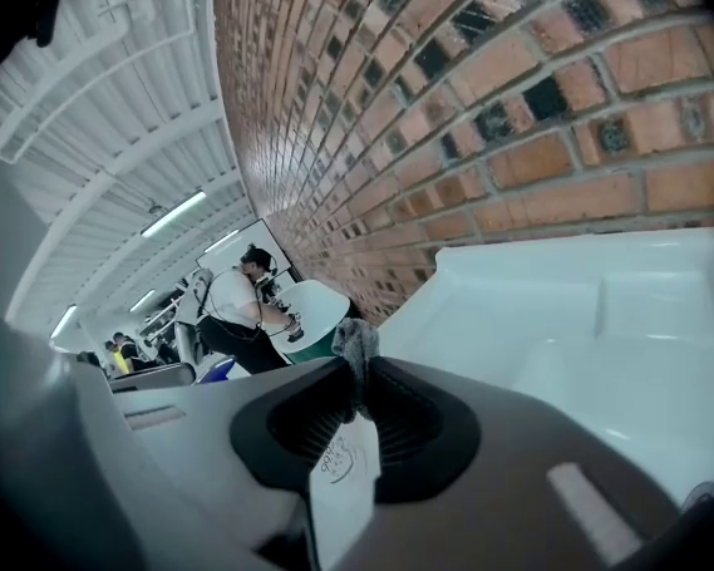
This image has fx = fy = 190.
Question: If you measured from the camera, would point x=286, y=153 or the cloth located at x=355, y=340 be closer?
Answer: That's the cloth located at x=355, y=340.

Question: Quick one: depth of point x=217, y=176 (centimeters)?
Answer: Around 252.3 centimeters.

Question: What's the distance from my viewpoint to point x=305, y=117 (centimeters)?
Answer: That's 41.6 centimeters.

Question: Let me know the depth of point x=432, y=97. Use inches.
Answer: It's 7.1 inches away.

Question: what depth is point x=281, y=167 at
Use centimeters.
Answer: I'd say 81.0 centimeters.

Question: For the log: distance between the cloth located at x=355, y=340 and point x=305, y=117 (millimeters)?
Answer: About 615 millimeters, straight-line.

